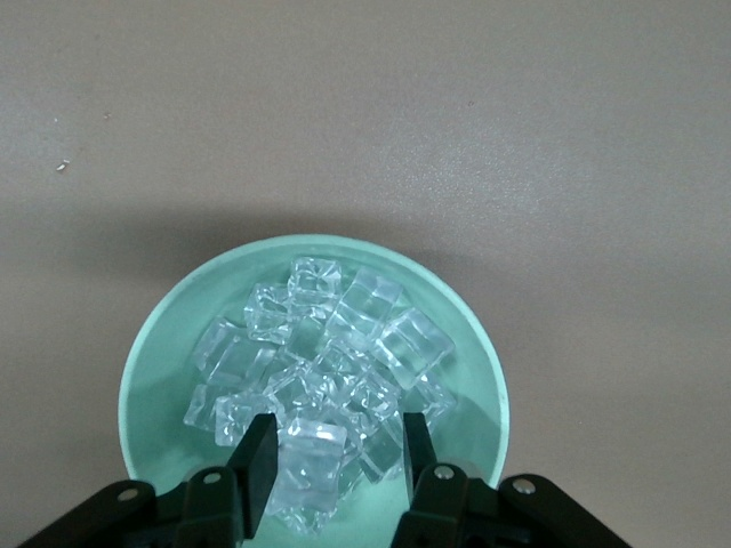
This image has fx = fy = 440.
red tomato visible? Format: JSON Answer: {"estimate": false}
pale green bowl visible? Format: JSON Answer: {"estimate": true}
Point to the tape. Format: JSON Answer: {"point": null}
